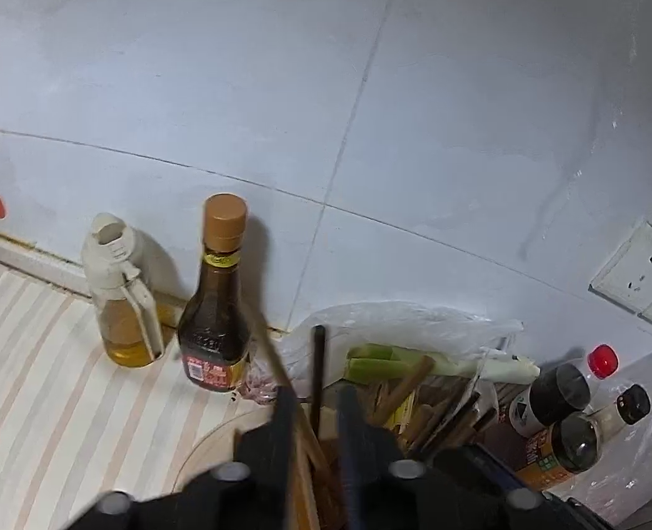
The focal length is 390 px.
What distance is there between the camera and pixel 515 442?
31.8cm

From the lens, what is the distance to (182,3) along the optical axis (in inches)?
8.10

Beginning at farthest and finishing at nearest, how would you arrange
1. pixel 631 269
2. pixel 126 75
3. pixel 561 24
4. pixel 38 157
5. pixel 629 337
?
1. pixel 629 337
2. pixel 38 157
3. pixel 631 269
4. pixel 126 75
5. pixel 561 24

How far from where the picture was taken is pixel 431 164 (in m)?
0.269

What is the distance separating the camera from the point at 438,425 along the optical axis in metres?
0.275

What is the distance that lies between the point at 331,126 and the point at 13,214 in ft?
1.421

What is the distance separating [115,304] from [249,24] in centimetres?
26.9

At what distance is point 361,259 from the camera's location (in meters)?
0.345

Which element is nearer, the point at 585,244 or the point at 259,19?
the point at 259,19

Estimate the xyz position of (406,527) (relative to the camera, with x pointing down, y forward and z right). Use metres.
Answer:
(0.053, 0.063, 0.017)

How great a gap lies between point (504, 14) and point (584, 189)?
0.149 meters

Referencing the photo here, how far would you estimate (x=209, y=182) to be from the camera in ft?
1.025

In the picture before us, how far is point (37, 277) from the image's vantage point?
438mm

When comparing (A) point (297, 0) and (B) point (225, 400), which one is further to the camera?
(B) point (225, 400)

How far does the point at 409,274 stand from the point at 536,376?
0.202 meters

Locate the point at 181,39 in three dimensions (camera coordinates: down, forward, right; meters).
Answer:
(-0.165, 0.226, -0.100)

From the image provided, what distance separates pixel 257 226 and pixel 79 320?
0.947 feet

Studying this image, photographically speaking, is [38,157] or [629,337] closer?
[38,157]

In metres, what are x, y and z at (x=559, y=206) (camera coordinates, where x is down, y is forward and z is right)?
(-0.051, 0.266, 0.190)

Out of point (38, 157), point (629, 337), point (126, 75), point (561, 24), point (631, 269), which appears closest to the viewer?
point (561, 24)

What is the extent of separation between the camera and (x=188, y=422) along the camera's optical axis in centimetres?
37.5

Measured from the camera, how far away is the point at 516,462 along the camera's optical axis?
12.06 inches

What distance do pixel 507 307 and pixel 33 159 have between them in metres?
0.524
